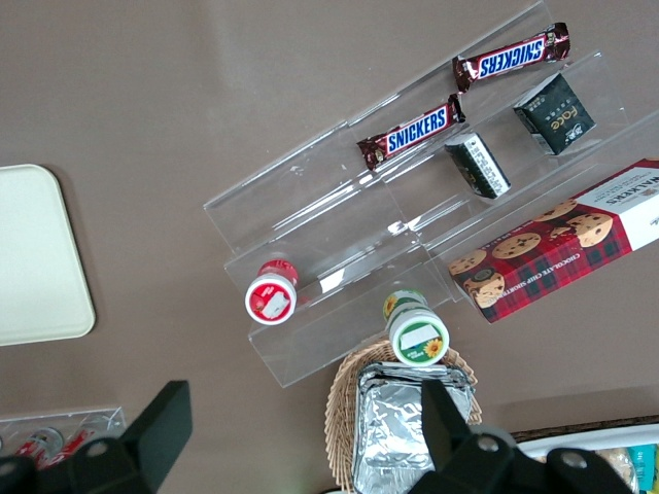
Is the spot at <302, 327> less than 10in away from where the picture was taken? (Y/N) N
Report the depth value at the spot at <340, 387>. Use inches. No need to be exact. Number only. 24
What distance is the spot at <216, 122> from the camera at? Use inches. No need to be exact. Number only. 22
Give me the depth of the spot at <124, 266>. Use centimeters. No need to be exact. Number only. 59
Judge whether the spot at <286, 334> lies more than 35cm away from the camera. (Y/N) Y
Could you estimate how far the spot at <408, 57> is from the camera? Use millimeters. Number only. 535
